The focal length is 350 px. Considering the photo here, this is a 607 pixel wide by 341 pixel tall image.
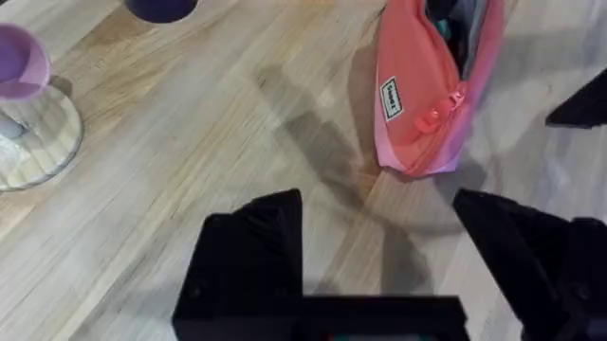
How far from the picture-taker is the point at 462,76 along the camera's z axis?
0.883ft

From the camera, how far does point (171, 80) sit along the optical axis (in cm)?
33.7

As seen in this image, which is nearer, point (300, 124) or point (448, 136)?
point (448, 136)

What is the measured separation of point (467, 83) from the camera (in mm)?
261

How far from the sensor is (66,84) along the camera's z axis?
32.1 cm

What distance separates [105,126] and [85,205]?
74 millimetres

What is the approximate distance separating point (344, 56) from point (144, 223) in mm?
259

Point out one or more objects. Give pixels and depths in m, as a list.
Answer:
- bag (416, 95): 0.281 m

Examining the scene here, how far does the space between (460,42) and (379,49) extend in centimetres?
8.7

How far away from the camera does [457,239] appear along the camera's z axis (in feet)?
1.03

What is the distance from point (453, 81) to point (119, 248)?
290 millimetres

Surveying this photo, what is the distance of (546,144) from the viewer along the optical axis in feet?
1.20

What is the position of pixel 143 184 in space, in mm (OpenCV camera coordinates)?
(-135, 9, 297)

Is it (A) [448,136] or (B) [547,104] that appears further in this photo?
(B) [547,104]

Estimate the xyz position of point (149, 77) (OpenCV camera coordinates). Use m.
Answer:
(-0.147, -0.094, 0.335)

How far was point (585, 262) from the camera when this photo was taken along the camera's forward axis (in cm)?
11.2

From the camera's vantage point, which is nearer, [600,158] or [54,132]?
[54,132]

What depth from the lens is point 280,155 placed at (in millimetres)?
322
